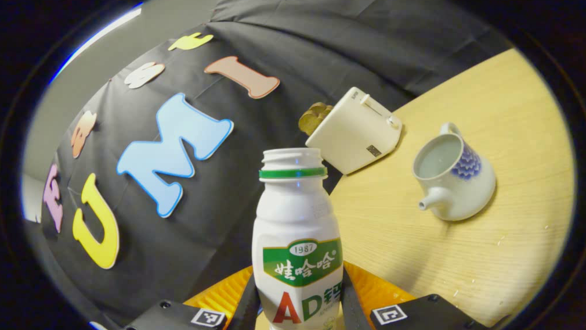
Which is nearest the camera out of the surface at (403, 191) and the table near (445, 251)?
I'd say the table near (445, 251).
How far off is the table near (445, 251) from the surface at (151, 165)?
Best guess: 69.1 cm.
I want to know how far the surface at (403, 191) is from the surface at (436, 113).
Looks like 22.0 cm.
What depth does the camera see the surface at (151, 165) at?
Looks like 46.2 cm.
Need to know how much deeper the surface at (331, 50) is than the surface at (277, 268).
54.1 cm more distance.
